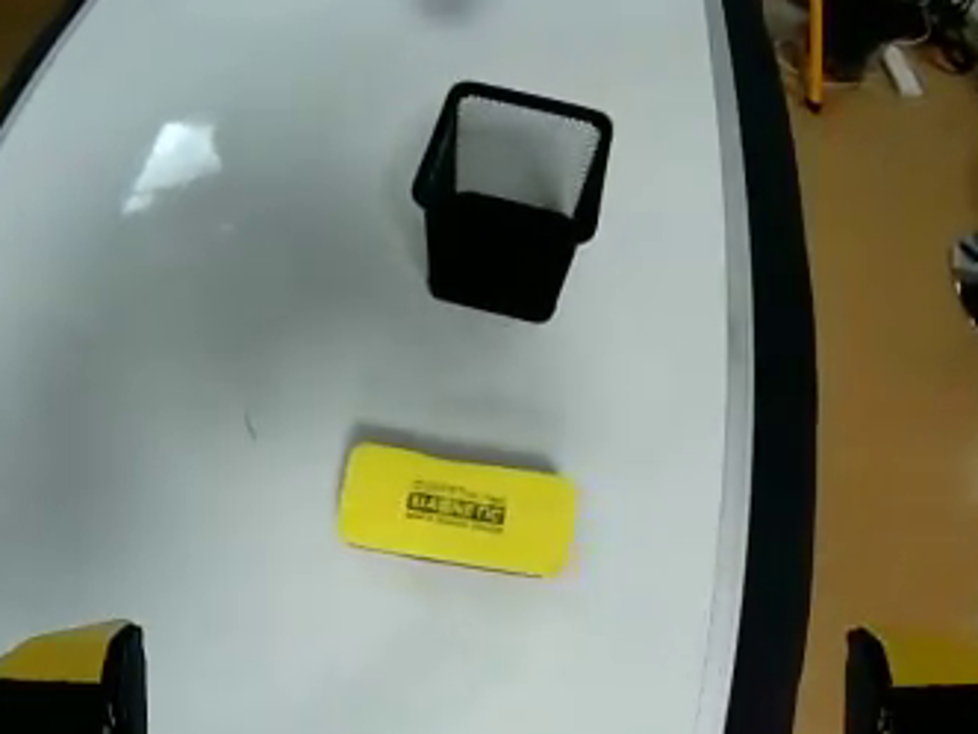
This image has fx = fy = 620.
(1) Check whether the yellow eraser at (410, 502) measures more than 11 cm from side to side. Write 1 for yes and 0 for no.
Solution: 0
